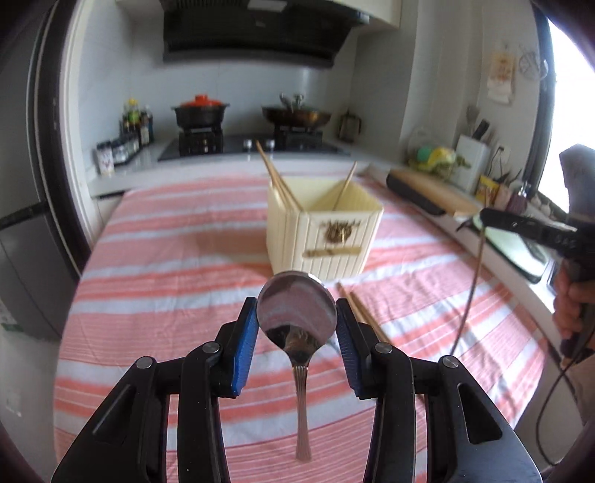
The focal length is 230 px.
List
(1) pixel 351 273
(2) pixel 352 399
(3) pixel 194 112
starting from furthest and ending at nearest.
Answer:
1. (3) pixel 194 112
2. (1) pixel 351 273
3. (2) pixel 352 399

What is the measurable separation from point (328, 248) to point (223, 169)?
48.6 centimetres

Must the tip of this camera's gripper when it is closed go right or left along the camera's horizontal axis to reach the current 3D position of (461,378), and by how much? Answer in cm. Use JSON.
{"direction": "right", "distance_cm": 5.8}

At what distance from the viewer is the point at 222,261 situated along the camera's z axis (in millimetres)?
371

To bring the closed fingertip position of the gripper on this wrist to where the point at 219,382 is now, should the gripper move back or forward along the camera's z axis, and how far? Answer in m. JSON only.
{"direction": "back", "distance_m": 0.065}

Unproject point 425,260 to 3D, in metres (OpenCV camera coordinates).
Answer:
(0.283, 0.031, 0.441)

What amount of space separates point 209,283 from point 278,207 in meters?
0.156

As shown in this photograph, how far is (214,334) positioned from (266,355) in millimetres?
71

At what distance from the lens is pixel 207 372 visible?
65 millimetres

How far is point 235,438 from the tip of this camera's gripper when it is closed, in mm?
171

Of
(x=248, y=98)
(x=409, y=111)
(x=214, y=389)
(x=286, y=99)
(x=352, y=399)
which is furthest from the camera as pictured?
(x=248, y=98)

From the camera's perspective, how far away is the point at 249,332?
0.317ft

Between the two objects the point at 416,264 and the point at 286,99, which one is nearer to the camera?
the point at 416,264

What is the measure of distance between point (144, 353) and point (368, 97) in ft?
4.502

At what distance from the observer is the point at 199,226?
0.447 metres

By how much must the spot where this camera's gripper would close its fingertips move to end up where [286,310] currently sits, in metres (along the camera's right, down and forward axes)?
(-0.004, -0.003, -0.020)

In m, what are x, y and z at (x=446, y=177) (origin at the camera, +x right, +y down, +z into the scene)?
(0.679, -0.309, 0.839)

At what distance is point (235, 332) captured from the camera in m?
0.089

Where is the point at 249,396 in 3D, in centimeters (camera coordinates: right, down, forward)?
(-4.9, 16.2, 20.5)

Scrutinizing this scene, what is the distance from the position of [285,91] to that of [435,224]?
1021mm

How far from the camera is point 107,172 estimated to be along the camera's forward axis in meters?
0.545

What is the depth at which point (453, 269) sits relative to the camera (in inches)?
16.70

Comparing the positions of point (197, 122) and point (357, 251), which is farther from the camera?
point (197, 122)

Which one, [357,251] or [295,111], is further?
[295,111]

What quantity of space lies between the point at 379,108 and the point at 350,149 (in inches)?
11.45

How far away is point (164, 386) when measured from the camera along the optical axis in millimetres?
63

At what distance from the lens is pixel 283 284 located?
11.5 cm
